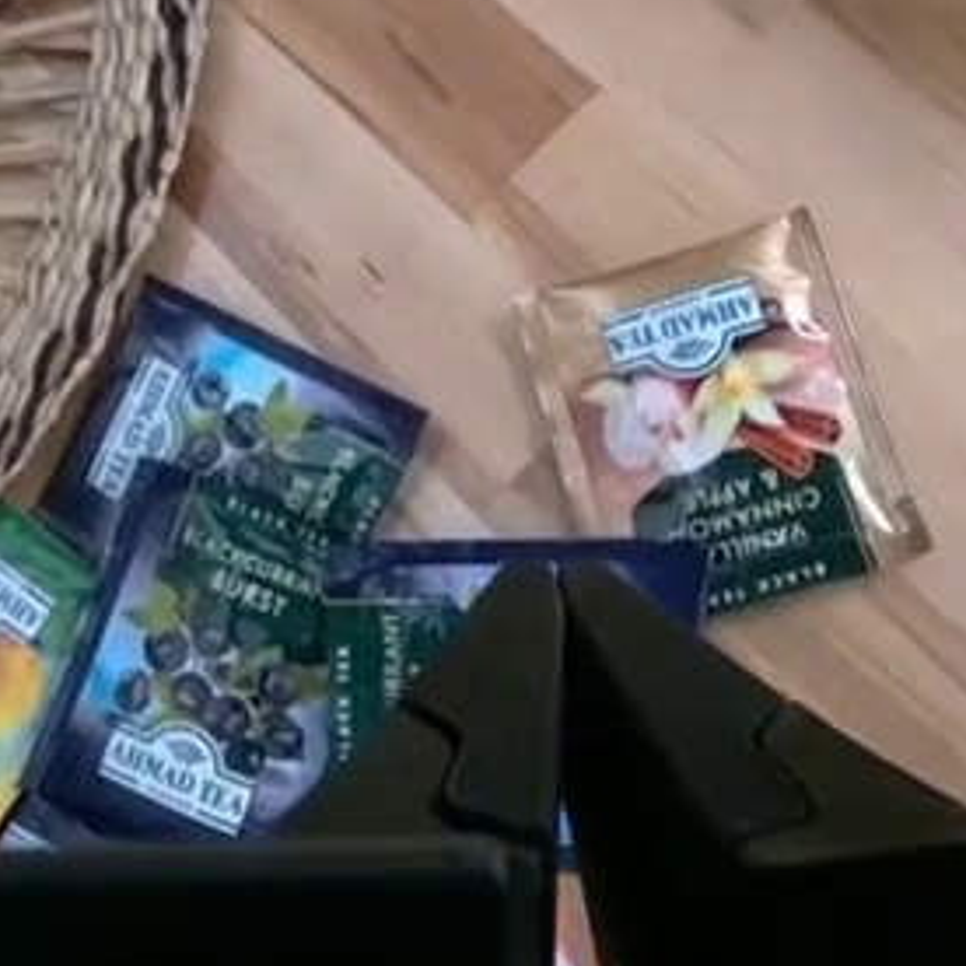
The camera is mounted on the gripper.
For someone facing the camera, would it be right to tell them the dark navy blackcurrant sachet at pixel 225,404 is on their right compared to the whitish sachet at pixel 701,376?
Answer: yes
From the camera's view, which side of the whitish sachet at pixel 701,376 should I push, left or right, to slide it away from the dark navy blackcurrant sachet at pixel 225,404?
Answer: left
